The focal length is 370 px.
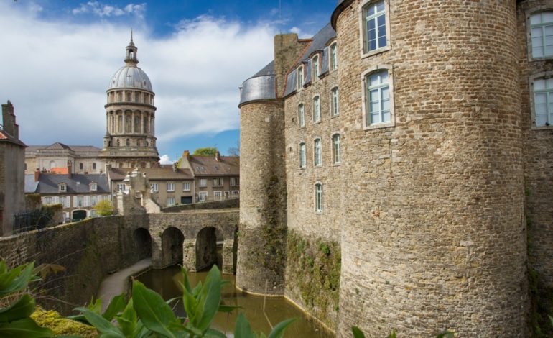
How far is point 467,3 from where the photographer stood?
6.83 metres

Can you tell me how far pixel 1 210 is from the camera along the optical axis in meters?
15.0

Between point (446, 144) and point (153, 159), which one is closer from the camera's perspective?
point (446, 144)

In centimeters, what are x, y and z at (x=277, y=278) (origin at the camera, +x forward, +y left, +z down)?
(1659, -5, 492)

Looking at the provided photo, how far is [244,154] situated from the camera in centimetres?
1741

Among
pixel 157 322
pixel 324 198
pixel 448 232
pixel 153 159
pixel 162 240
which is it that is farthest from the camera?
pixel 153 159

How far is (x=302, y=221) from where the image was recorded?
15.3 metres

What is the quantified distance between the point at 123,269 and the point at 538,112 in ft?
71.7

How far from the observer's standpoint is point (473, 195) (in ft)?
22.0

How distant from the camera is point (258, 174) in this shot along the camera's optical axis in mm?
16844

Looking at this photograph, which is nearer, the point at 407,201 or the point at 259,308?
the point at 407,201

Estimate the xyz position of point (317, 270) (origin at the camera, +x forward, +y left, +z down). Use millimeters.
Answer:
(13664, -1500, 3730)

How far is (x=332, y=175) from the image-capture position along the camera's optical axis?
13.4m

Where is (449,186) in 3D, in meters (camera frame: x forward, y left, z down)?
(6.74, -3.15, 0.32)

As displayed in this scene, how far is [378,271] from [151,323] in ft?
21.8

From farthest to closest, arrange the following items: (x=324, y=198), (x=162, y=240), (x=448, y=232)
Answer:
(x=162, y=240), (x=324, y=198), (x=448, y=232)

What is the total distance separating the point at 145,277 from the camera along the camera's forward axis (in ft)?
69.6

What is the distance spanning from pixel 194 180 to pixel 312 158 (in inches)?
1047

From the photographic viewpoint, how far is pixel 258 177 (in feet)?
55.3

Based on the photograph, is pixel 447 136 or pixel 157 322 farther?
pixel 447 136

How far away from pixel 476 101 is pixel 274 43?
486 inches

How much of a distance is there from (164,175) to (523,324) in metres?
35.7

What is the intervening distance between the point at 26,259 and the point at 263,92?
1112cm
